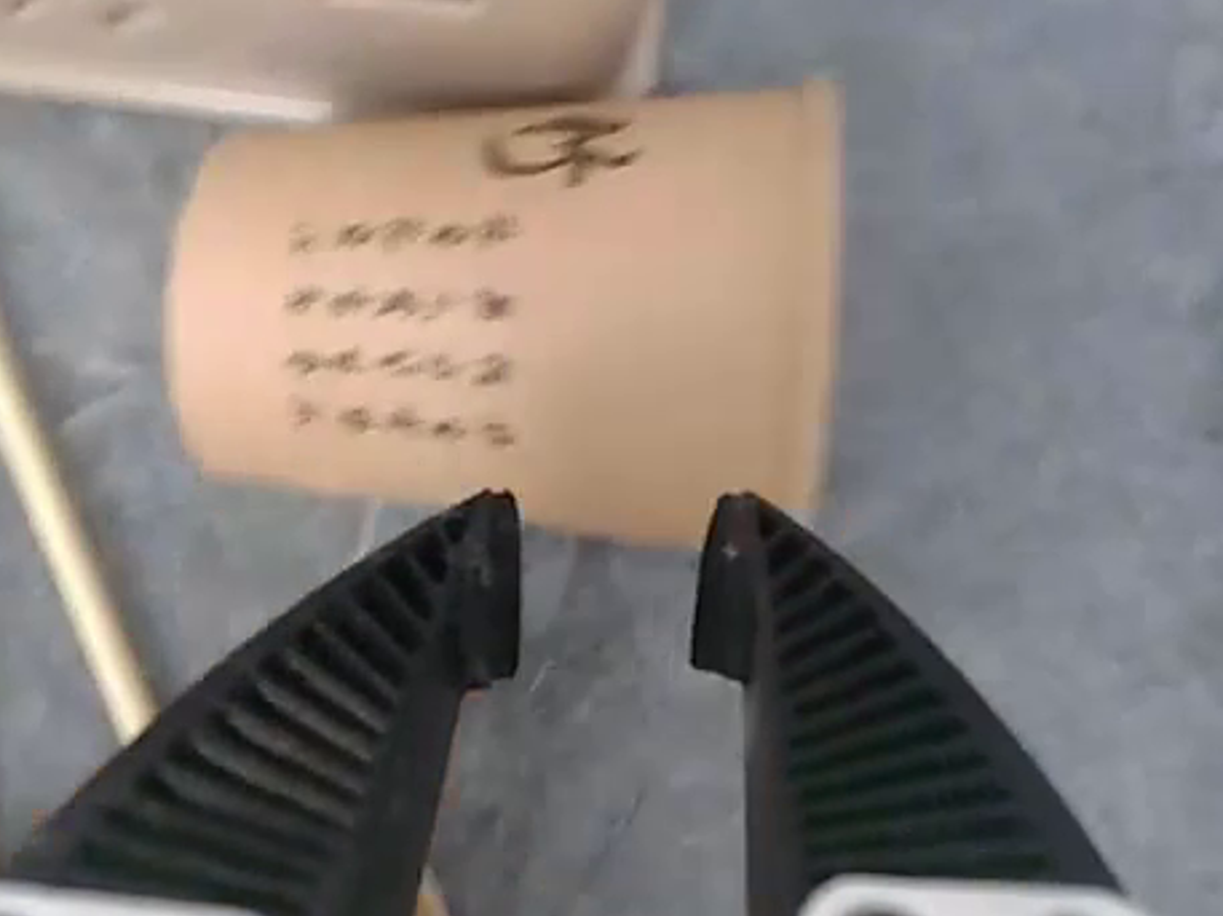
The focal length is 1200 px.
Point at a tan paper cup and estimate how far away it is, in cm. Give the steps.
Location: (568, 309)
Endpoints: (169, 313), (836, 313)
Apparent span = 836 - 169 = 667 px
Real span ~ 9.9 cm
Distance from the camera = focal length * real span / apparent span = 1200 * 9.9 / 667 = 17.8 cm
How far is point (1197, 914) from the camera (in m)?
0.216
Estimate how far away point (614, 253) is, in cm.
16.3
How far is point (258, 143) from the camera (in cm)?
19.3
